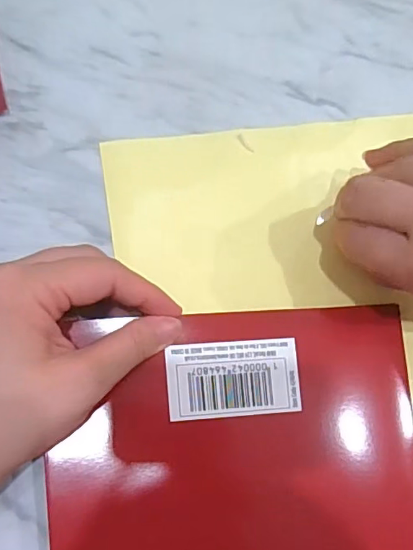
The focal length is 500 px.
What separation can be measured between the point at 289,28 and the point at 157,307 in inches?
7.93

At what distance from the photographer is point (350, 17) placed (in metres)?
0.348

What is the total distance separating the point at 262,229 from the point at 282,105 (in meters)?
0.078

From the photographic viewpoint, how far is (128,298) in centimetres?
23.8

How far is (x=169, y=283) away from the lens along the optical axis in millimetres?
283

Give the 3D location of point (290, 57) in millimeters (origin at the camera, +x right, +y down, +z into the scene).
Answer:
(52, -125, 338)

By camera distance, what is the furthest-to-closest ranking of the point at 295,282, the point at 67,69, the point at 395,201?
the point at 67,69
the point at 295,282
the point at 395,201

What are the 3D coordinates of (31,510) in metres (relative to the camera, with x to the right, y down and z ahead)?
(-0.092, 0.123, 0.242)

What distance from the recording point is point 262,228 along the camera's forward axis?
0.302 meters

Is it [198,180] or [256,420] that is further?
[198,180]

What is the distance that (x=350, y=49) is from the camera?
0.342 metres

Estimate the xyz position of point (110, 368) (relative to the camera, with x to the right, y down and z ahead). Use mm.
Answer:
(-42, 43, 217)

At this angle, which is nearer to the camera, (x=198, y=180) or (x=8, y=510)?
(x=8, y=510)

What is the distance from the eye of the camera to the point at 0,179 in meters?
0.298

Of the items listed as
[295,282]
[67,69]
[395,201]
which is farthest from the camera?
[67,69]

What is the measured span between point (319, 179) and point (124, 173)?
0.369ft

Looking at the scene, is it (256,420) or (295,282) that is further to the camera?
(295,282)

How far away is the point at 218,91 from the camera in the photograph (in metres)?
0.326

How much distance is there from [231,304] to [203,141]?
0.096 metres

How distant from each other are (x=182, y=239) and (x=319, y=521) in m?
0.173

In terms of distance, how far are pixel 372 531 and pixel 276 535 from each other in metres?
0.051

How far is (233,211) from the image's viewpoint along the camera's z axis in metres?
0.302

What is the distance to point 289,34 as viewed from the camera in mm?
341
